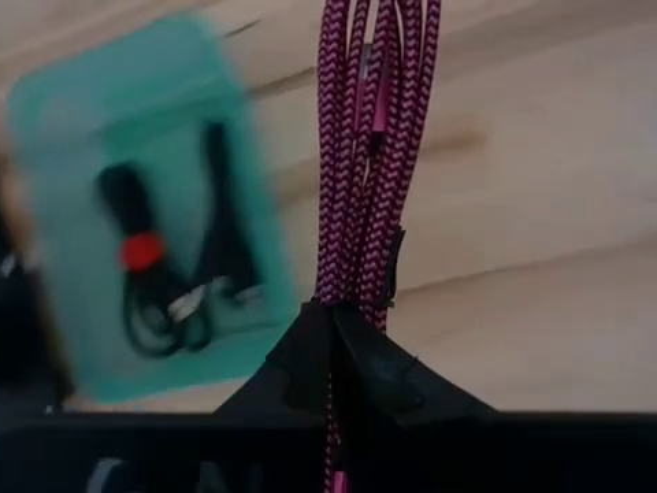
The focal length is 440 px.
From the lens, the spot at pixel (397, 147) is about 10.7 cm away.
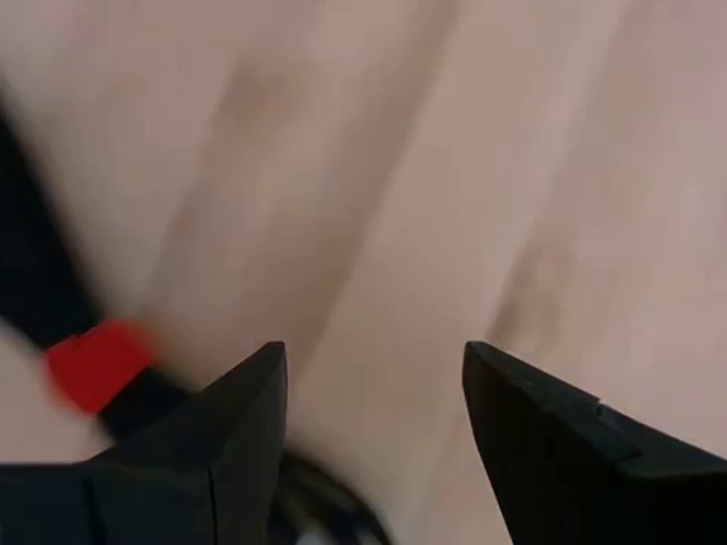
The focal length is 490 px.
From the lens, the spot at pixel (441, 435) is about 13.7 cm away.
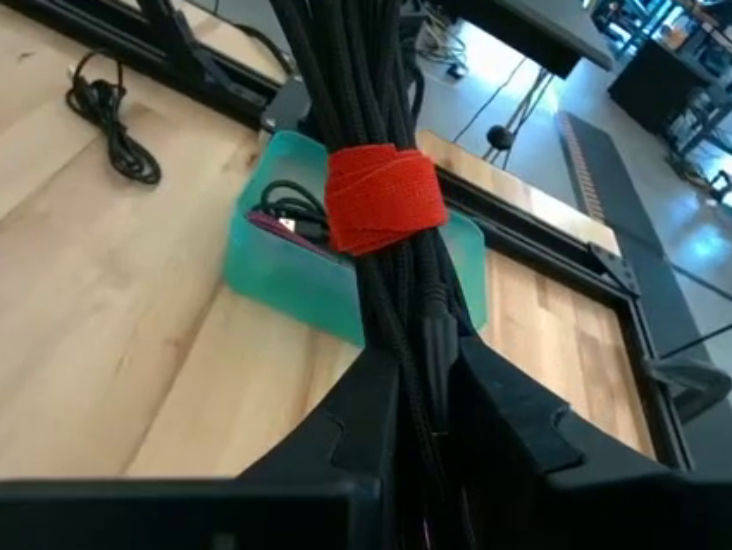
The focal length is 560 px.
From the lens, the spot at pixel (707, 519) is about 3.7 cm away.
